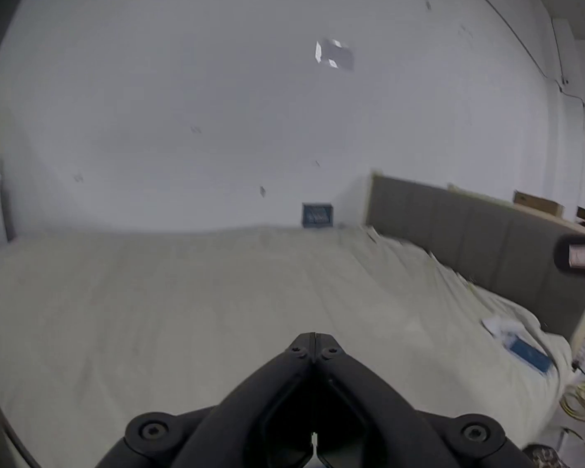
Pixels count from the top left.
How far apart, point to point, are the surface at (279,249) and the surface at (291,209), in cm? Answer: 40.7 centimeters.
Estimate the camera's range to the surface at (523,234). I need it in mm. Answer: 449 millimeters.
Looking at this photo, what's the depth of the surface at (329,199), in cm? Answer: 129.3 centimeters.
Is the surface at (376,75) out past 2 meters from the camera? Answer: No.
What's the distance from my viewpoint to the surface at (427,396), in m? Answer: 0.301 meters.
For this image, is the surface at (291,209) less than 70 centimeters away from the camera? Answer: No.
